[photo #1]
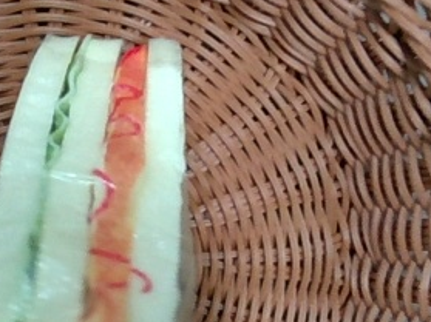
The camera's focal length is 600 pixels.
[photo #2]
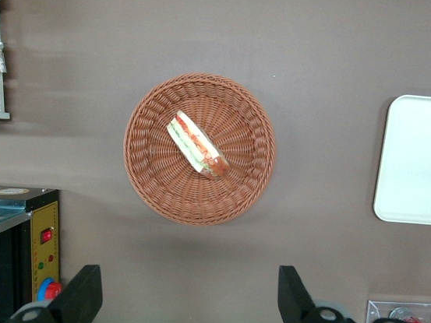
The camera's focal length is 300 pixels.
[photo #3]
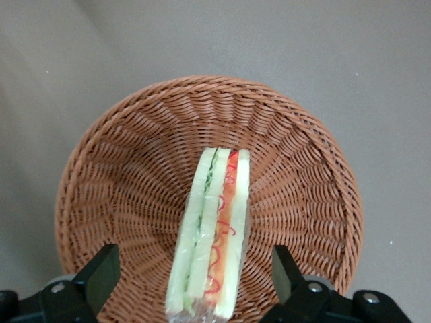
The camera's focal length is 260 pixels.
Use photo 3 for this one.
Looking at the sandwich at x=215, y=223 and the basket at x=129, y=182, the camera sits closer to the sandwich.
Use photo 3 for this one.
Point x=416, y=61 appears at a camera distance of 275 mm.
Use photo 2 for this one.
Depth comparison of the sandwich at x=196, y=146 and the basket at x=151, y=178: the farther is the basket.
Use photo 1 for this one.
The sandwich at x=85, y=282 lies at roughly 137 mm from the camera.
